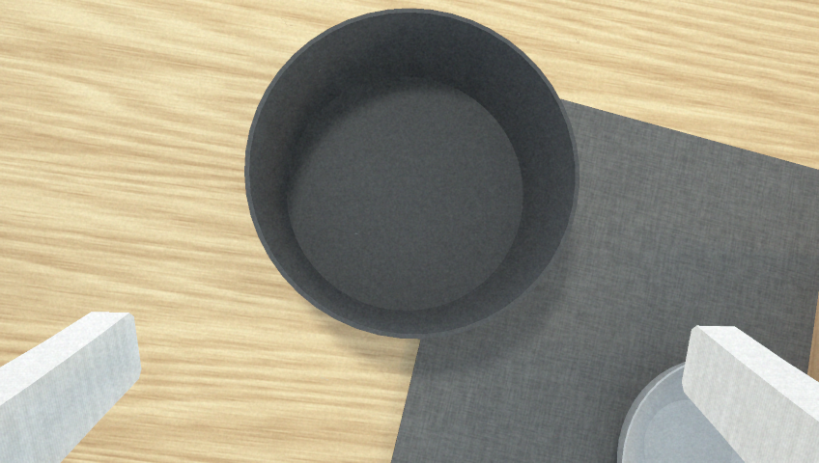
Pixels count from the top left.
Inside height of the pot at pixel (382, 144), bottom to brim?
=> About 6.1 cm
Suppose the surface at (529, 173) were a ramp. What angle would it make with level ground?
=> About 82°
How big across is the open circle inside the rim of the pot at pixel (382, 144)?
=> About 15.3 cm
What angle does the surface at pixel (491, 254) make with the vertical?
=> About 90°
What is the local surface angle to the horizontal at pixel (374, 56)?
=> About 83°
